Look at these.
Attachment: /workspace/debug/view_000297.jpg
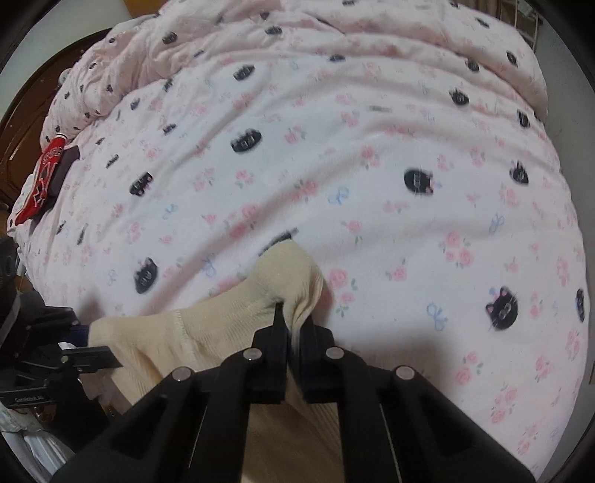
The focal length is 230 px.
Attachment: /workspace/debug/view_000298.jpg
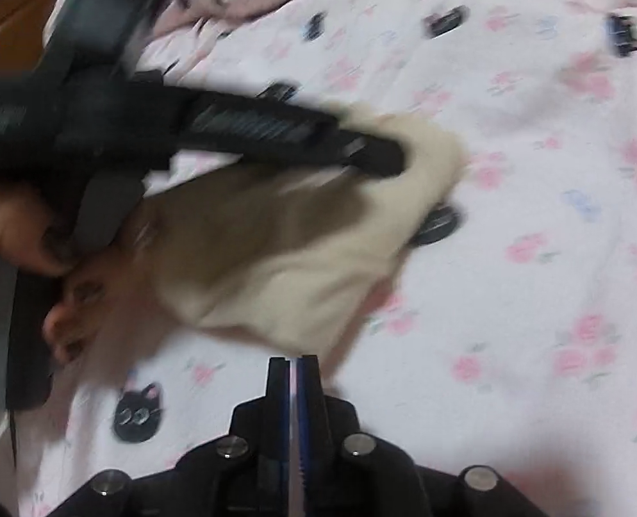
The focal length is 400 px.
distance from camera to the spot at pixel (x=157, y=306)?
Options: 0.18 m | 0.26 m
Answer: 0.18 m
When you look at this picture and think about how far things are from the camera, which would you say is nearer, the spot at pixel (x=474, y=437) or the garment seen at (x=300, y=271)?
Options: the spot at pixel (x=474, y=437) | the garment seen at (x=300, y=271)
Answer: the spot at pixel (x=474, y=437)
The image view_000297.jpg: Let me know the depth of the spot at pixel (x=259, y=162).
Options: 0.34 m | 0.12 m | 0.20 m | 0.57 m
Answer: 0.20 m
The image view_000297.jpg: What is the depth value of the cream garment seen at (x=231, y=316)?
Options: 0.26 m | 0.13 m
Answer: 0.13 m
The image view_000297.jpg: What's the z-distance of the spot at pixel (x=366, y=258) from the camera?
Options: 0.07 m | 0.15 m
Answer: 0.15 m
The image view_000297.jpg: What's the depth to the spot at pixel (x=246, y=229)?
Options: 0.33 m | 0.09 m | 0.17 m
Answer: 0.17 m
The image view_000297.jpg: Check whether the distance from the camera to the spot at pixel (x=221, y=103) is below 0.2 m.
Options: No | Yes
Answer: No
